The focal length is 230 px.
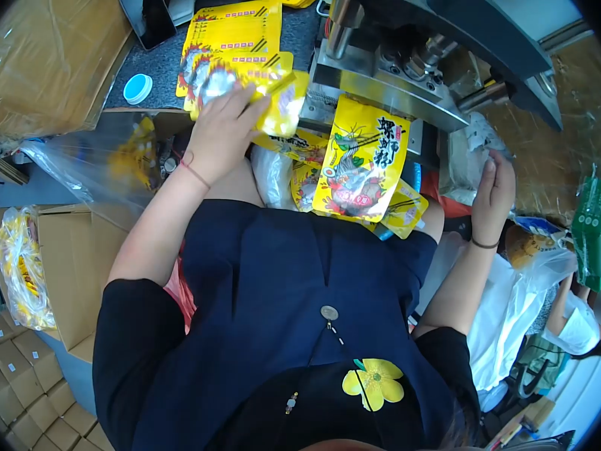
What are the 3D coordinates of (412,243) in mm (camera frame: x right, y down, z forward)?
(266, 42, 509)

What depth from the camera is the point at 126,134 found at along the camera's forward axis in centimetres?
59.4

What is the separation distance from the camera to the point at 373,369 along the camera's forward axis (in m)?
0.224

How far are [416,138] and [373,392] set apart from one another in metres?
0.394

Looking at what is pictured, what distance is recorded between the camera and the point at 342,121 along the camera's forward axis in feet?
0.964

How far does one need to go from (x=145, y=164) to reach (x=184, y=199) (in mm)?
595

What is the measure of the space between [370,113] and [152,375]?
0.410 m

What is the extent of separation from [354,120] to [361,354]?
11.89 inches

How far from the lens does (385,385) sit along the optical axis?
206 millimetres

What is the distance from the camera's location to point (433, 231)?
22.01 inches

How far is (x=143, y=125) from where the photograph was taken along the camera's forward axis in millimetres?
635

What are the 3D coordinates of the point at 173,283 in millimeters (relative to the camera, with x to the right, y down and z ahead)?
(-361, 168, 581)

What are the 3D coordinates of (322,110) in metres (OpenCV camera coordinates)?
(0.037, -0.184, 0.342)

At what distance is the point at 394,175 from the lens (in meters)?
0.317

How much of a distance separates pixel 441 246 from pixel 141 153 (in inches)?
52.94

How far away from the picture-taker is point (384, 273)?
0.405 m

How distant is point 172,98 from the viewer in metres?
0.318
